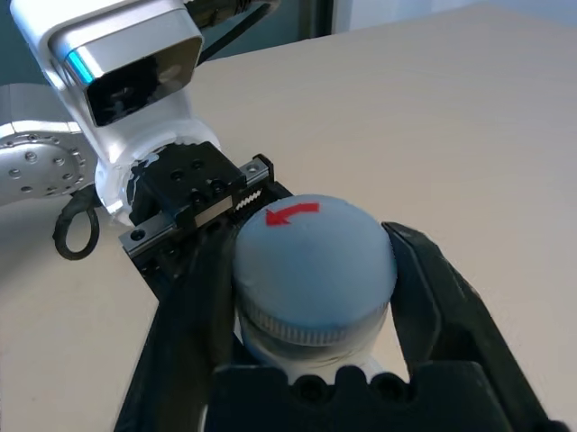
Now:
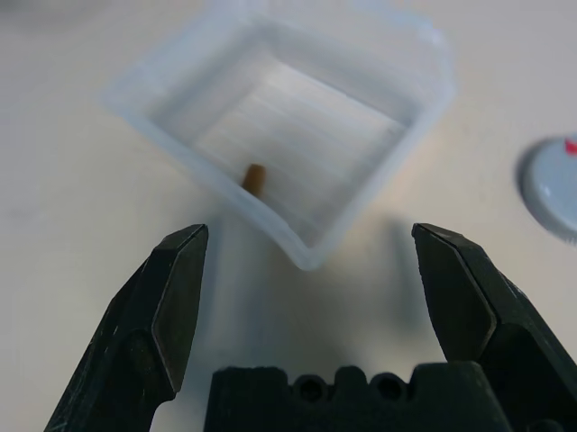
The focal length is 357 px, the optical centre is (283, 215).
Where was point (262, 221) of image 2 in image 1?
out of view
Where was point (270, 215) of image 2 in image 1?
out of view
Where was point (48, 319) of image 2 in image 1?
out of view
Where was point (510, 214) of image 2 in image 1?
out of view
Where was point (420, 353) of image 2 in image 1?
out of view
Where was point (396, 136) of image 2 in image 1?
out of view
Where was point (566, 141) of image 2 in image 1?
out of view
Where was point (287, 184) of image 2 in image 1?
out of view
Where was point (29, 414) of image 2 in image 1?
out of view
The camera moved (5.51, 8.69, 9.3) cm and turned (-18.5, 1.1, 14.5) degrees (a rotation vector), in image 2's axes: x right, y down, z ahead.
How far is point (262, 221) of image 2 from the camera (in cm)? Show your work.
Match in image 1: out of view, so can't triangulate
Depth ≈ 16.6 cm
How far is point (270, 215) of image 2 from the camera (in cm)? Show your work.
Match in image 1: out of view, so can't triangulate
Depth ≈ 16.5 cm
